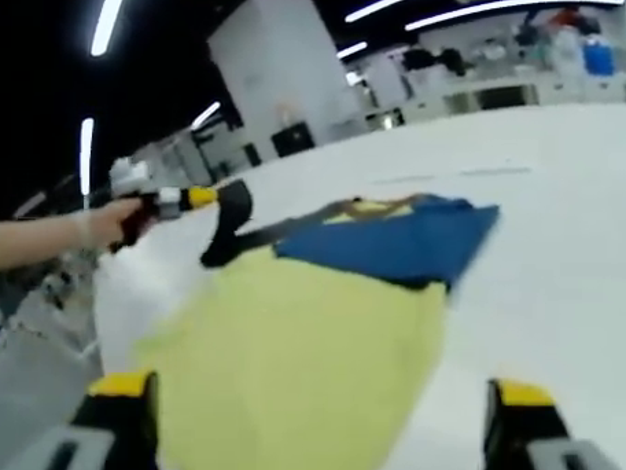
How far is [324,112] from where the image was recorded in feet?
9.65

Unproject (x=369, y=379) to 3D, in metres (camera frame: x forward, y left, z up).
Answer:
(0.181, -0.040, -0.102)

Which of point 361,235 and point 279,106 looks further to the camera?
point 279,106

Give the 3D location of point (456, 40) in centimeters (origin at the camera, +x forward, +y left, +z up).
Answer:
(475.0, -317.1, 438.0)

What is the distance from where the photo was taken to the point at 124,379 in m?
0.08

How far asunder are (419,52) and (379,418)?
183.67 inches

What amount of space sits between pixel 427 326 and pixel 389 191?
0.33 m

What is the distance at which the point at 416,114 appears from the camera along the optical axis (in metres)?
2.19

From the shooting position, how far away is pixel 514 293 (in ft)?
0.62

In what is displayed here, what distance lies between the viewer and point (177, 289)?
1.607ft

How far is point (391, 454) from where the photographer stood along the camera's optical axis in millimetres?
126

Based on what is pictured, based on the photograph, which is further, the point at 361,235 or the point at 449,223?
the point at 361,235

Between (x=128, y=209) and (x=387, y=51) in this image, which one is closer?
(x=128, y=209)

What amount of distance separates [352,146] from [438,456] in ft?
3.57

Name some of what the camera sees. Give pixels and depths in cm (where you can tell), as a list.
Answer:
- garment (317, 344): 23.6 cm
- blue panel (394, 243): 31.7 cm
- white table (606, 246)

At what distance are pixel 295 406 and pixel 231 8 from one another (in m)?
3.69

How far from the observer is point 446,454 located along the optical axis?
0.11 meters

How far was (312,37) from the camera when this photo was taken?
2817mm
